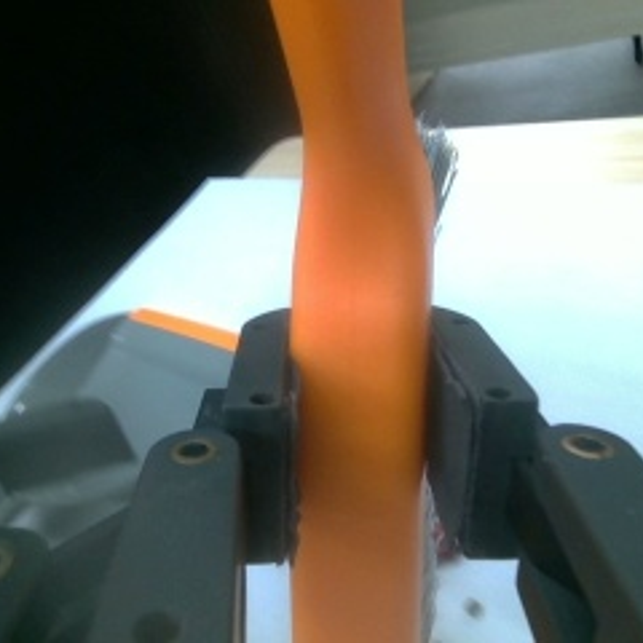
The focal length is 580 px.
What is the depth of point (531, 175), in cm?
38.8
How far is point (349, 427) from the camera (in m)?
0.09
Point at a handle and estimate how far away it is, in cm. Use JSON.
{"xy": [365, 306], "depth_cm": 8.6}
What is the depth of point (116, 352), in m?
0.41
